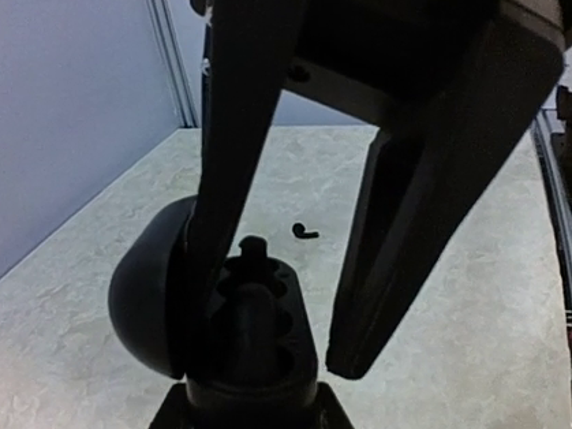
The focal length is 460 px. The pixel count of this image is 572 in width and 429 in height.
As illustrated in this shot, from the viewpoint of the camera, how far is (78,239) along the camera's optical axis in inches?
25.57

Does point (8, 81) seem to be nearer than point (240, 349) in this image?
No

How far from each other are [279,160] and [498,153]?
0.687 m

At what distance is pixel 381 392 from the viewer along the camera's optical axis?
14.43 inches

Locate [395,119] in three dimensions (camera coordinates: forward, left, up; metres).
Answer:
(0.122, -0.030, 0.025)

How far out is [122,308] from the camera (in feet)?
0.244

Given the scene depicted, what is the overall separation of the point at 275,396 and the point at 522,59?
74 millimetres

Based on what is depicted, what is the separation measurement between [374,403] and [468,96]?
0.335m

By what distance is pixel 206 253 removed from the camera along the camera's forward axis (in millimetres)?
79

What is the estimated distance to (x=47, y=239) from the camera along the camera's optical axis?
66.0 cm

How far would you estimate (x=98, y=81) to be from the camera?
0.771 m

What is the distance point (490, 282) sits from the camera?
17.51 inches

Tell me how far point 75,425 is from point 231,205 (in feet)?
1.305

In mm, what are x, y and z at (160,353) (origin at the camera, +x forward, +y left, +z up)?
(71, 20, -23)

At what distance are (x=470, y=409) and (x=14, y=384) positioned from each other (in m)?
0.439

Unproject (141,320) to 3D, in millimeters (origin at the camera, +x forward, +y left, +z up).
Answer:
(72, 23, -18)

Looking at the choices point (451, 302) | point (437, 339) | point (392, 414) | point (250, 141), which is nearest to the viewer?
point (250, 141)

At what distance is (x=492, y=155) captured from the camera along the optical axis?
0.259 ft

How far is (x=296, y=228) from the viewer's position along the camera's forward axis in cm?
58.0

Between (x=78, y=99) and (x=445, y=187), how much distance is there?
782 millimetres

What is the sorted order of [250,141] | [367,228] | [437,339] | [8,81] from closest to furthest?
1. [250,141]
2. [367,228]
3. [437,339]
4. [8,81]

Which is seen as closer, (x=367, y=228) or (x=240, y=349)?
(x=240, y=349)
